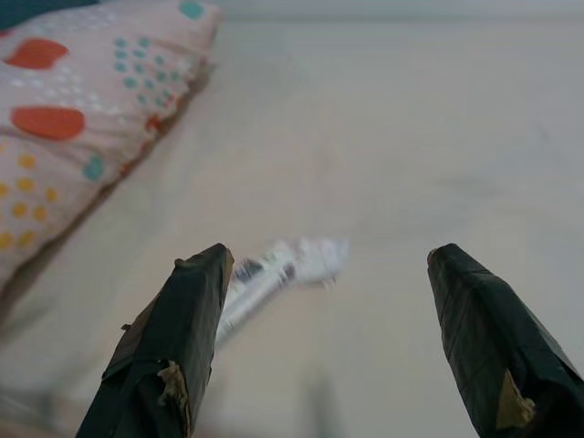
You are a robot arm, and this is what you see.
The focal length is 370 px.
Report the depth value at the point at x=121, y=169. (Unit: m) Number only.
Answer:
0.446
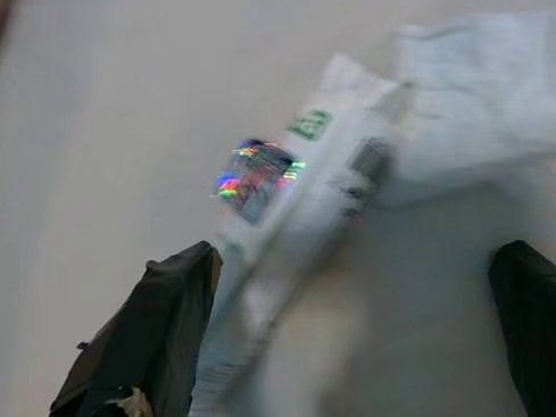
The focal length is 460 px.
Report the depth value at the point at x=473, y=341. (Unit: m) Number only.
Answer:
0.090
